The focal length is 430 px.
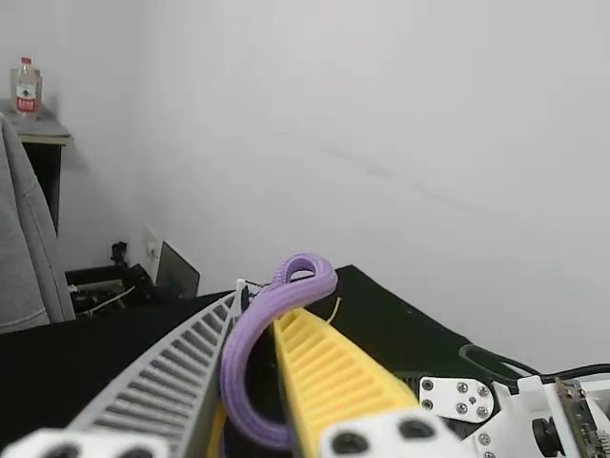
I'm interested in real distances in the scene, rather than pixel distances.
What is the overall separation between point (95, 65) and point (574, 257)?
5.980 ft

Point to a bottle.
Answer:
(26, 85)

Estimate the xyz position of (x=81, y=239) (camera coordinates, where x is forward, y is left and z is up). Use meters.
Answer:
(2.008, 0.982, -0.075)

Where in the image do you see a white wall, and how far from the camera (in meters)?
[429,114], 0.842 meters

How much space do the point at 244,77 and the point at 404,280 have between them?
768 mm

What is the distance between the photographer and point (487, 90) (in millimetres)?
753

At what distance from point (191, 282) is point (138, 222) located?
499 millimetres

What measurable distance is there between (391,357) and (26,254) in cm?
62.7

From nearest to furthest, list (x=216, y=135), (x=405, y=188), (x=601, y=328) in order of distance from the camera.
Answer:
(x=601, y=328) → (x=405, y=188) → (x=216, y=135)

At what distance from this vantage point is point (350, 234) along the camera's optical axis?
3.358 ft

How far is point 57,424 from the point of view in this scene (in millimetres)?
470

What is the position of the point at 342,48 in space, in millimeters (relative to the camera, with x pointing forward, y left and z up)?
(998, -115, 406)

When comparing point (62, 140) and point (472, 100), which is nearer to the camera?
point (472, 100)

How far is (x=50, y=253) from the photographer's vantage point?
2.531ft

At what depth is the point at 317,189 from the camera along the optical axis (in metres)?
1.094

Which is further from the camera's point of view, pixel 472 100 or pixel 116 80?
pixel 116 80

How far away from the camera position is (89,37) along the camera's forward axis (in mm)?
1756

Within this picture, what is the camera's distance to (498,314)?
767mm

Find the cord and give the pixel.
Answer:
(236, 356)

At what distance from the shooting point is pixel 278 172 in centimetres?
120.2
